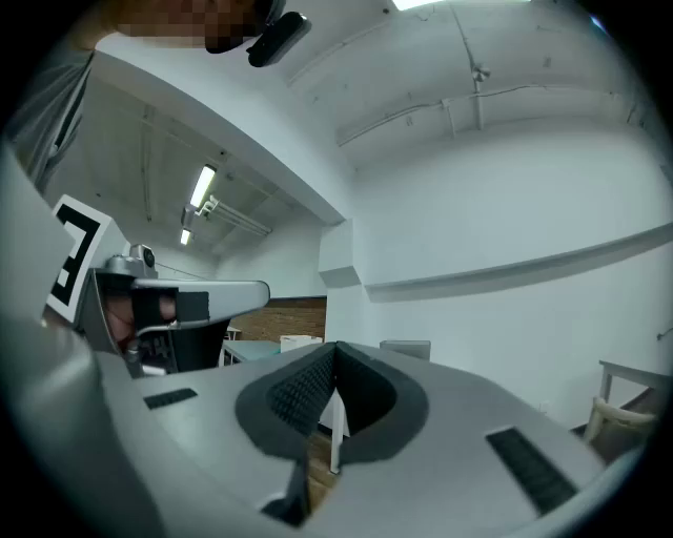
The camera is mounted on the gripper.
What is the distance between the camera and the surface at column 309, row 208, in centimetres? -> Approx. 135.6 cm
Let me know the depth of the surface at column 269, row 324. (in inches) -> Approx. 89.3 in
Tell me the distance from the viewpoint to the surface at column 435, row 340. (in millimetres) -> Approx. 1020 mm
